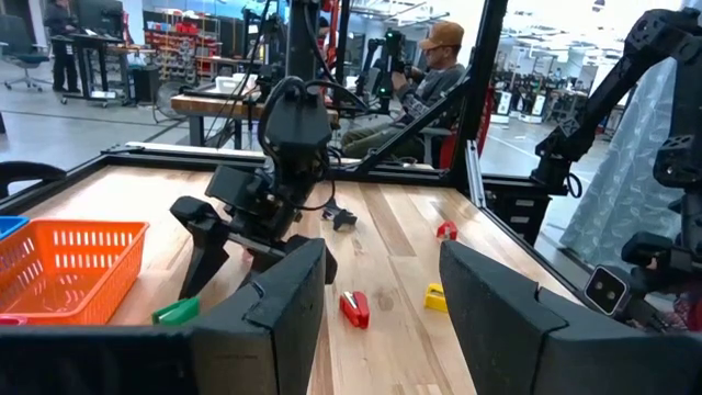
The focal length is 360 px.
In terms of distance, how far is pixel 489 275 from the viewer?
0.079 meters

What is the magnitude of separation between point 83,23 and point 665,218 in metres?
5.767

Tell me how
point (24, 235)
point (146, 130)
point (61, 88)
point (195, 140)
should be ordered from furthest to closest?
point (61, 88)
point (146, 130)
point (195, 140)
point (24, 235)

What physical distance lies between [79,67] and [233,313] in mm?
5564

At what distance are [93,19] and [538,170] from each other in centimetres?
506.8

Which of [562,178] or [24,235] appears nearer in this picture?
[24,235]

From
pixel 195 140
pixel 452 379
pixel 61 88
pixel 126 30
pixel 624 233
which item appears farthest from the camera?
pixel 61 88

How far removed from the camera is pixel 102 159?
0.675 meters

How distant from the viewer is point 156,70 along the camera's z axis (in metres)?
4.141

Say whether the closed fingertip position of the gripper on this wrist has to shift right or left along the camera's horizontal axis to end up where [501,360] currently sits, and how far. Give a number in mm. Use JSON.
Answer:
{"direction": "right", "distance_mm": 20}

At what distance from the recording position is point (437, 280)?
449 mm

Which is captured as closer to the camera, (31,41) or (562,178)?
(562,178)

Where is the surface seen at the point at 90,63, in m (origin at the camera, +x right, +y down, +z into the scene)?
(-3.191, -1.670, 4.256)

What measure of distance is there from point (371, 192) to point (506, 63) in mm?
3823

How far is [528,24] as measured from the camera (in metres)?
3.657

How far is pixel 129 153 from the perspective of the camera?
0.720m

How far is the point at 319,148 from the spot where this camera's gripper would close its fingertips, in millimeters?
256

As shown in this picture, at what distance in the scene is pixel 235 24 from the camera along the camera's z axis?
3.425m

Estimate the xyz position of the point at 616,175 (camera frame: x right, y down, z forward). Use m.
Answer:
(1.746, -0.172, 2.331)

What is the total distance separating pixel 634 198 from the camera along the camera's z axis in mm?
2253

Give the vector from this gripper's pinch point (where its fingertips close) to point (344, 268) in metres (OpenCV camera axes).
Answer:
(-0.021, 0.067, 0.343)

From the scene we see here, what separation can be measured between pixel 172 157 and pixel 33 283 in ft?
1.398

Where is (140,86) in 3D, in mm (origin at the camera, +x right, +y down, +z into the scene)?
(-2565, -1383, 4242)

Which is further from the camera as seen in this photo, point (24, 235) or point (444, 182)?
point (444, 182)

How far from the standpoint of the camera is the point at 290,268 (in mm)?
84

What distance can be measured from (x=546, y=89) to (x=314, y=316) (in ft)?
14.729

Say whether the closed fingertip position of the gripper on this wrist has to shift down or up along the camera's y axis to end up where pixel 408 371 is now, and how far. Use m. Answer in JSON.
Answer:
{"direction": "down", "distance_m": 0.130}
